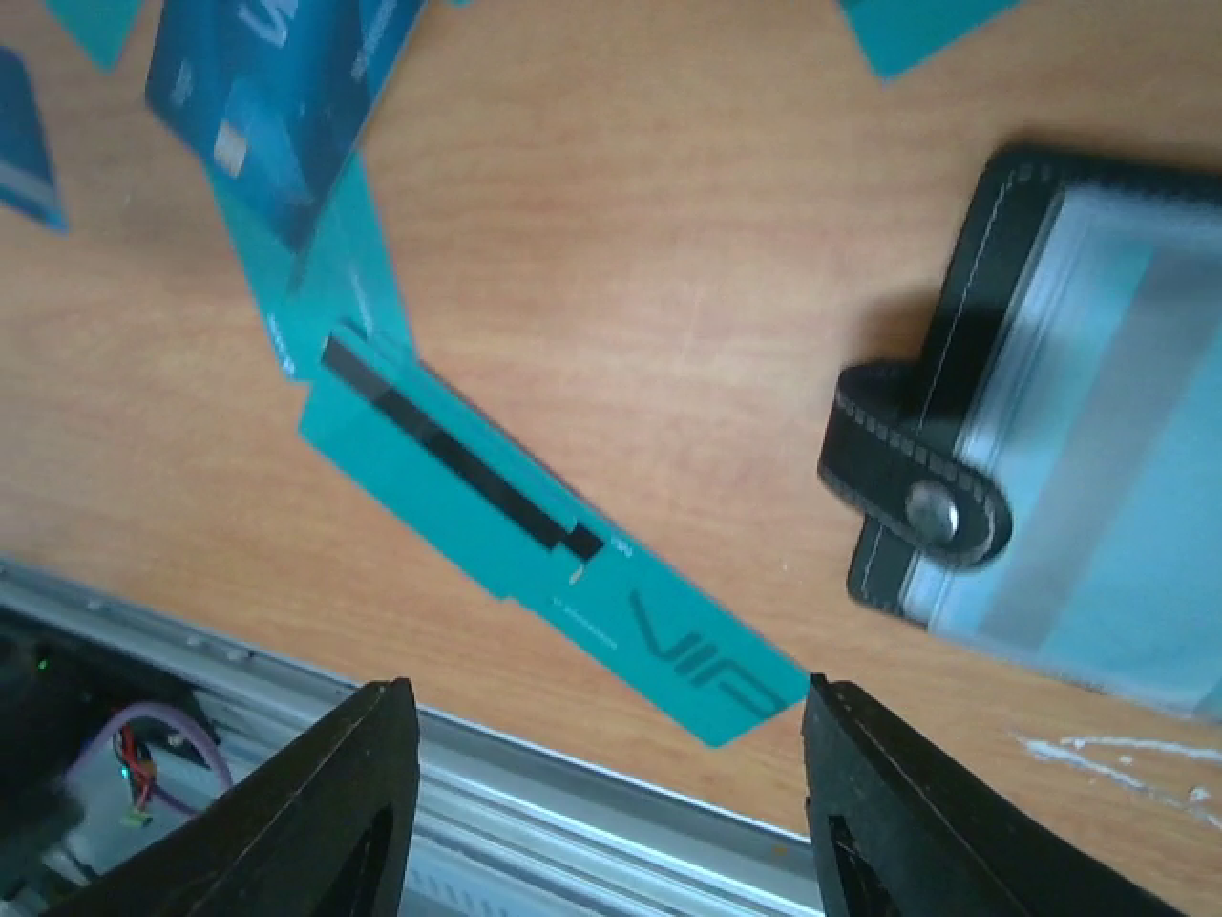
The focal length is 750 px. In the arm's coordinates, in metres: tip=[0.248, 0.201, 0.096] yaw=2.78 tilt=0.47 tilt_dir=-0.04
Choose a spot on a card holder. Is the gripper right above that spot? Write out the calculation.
Card holder: at (930, 453)
Where the gripper would land: (788, 404)
Gap right in the image ≈ 0.029 m
Gap up in the image ≈ 0.013 m (measured parallel to the ground, though from here the point appears below the landing spot)
Image right, in the arm's axes = (cos(yaw), sin(yaw)) = (cos(2.78), sin(2.78)) = (-0.935, 0.354)
Image up, in the arm's axes = (-sin(yaw), cos(yaw)) = (-0.354, -0.935)
Move = gap right · image right + gap up · image up = 0.029 · (-0.935, 0.354) + 0.013 · (-0.354, -0.935) = (-0.032, -0.002) m
Target = tip + move = (0.248, 0.201) + (-0.032, -0.002) = (0.216, 0.199) m
Length of the move = √((-0.032)² + (-0.002)²) = 0.032 m
Lined up (within 0.02 m)? 0.032 ≥ 0.02, so no
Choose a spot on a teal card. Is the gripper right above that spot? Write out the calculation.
Teal card: at (333, 285)
Where the gripper would land: (788, 404)
Gap right in the image ≈ -0.121 m
Gap up in the image ≈ 0.008 m
Image right, in the arm's axes = (cos(yaw), sin(yaw)) = (cos(2.78), sin(2.78)) = (-0.935, 0.354)
Image up, in the arm's axes = (-sin(yaw), cos(yaw)) = (-0.354, -0.935)
Move = gap right · image right + gap up · image up = -0.121 · (-0.935, 0.354) + 0.008 · (-0.354, -0.935) = (0.110, -0.050) m
Target = tip + move = (0.248, 0.201) + (0.110, -0.050) = (0.358, 0.151) m
Length of the move = √(0.110² + (-0.050)²) = 0.121 m
Lined up (within 0.02 m)? 0.121 ≥ 0.02, so no
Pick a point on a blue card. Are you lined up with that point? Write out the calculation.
Blue card: at (384, 419)
Where the gripper would land: (788, 404)
Gap right in the image ≈ -0.113 m
Gap up in the image ≈ -0.032 m
Image right, in the arm's axes = (cos(yaw), sin(yaw)) = (cos(2.78), sin(2.78)) = (-0.935, 0.354)
Image up, in the arm's axes = (-sin(yaw), cos(yaw)) = (-0.354, -0.935)
Move = gap right · image right + gap up · image up = -0.113 · (-0.935, 0.354) + (-0.032) · (-0.354, -0.935) = (0.117, -0.010) m
Target = tip + move = (0.248, 0.201) + (0.117, -0.010) = (0.365, 0.191) m
Length of the move = √(0.117² + (-0.010)²) = 0.117 m
Lined up (within 0.02 m)? 0.117 ≥ 0.02, so no
